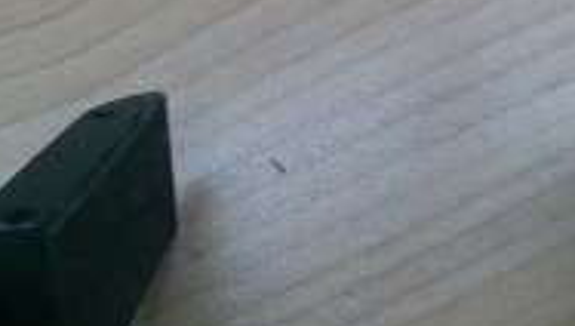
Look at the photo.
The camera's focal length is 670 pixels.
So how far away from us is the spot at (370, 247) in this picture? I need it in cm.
10.9 cm.
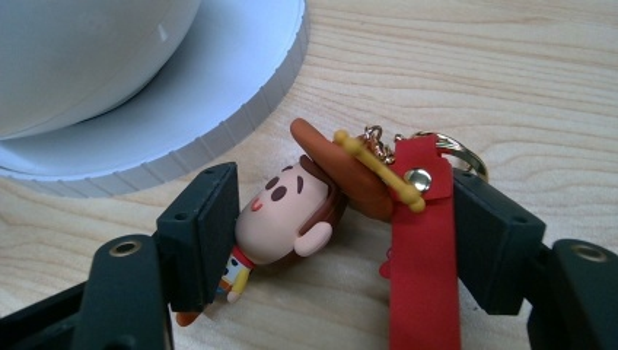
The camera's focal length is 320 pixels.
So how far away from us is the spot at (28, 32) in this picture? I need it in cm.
6.7 cm.
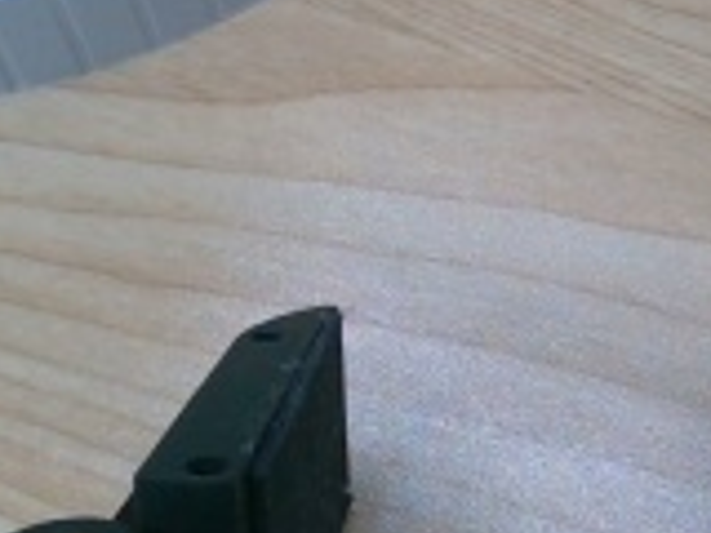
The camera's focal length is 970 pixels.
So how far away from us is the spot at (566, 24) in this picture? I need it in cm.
14.7 cm.
